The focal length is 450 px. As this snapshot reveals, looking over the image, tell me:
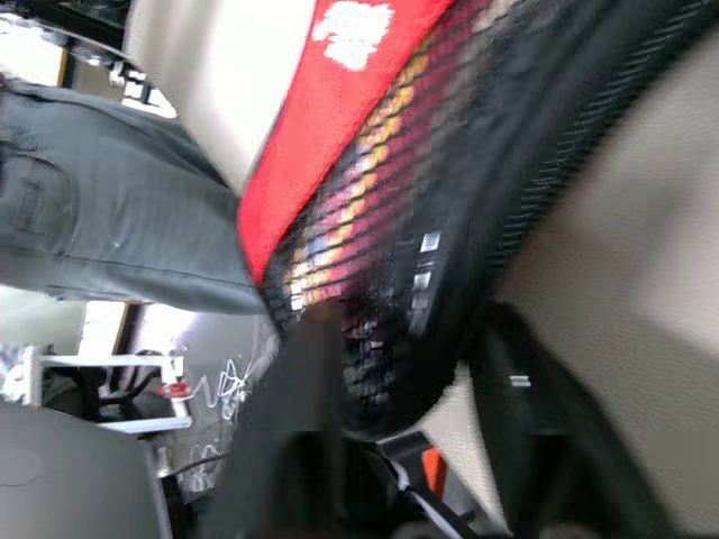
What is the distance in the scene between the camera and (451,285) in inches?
2.99

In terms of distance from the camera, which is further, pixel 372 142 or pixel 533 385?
pixel 372 142

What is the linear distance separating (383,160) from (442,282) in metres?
0.04

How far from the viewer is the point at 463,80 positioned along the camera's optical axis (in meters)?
0.08

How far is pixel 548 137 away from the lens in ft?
0.23

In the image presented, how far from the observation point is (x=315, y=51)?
12.6 cm

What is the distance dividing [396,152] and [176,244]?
0.52 m

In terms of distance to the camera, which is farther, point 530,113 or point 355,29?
point 355,29

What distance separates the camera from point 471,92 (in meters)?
0.08

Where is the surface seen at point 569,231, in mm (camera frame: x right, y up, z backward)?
(44, 8, -92)

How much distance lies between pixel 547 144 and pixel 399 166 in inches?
1.30

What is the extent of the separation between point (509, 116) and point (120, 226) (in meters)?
0.55

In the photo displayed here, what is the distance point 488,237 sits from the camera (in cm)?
7.3

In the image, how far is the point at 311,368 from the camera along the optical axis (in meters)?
0.07

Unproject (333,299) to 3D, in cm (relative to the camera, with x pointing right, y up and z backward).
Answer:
(-0.6, -0.7, -11.0)

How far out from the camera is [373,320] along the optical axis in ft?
0.30

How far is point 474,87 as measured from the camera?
3.18 inches

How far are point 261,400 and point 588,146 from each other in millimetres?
72

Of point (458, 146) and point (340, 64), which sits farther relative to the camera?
point (340, 64)

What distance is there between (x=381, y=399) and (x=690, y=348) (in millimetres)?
55

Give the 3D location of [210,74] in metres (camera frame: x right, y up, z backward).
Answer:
(-0.088, 0.118, -0.265)
